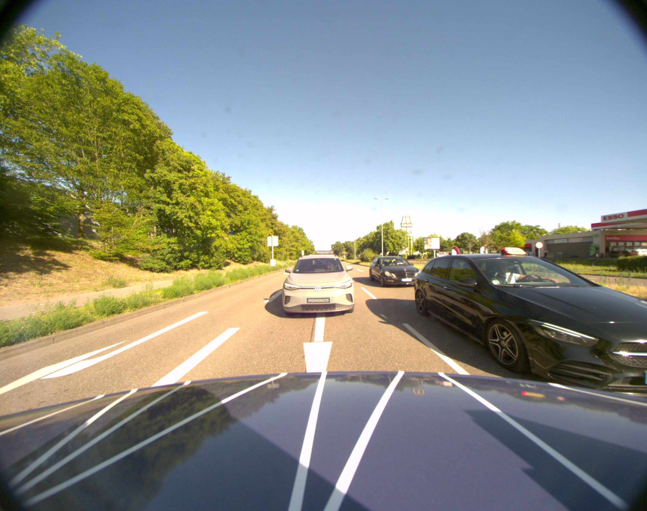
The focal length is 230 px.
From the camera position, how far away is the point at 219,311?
744 centimetres

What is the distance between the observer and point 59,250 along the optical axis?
12145 mm

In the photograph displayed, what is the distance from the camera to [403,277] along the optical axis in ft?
34.1

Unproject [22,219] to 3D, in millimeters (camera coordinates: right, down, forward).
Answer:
(-13308, -1680, 9994)

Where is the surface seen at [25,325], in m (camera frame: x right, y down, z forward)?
(-6.91, 1.55, 5.24)

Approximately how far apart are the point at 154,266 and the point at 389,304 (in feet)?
47.9

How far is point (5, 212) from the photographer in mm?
9746

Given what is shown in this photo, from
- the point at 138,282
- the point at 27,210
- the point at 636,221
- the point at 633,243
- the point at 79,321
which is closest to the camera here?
the point at 79,321

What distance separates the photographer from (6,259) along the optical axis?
30.7 ft

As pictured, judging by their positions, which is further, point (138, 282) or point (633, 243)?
point (633, 243)

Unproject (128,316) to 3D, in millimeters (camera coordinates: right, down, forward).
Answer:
(-5555, 1646, 6423)

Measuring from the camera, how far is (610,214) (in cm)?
2789

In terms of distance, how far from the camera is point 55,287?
907 cm

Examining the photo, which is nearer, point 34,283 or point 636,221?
point 34,283

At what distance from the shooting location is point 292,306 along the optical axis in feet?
17.8

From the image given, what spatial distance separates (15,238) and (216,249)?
35.1 feet

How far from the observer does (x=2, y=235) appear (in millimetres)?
10684

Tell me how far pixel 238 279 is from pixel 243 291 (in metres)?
2.67

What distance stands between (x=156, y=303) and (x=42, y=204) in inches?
371

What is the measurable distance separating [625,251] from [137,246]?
6081 centimetres

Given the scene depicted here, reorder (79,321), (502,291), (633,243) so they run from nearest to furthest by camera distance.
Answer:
(502,291), (79,321), (633,243)

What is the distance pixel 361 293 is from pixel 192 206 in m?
12.7

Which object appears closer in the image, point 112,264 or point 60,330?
point 60,330
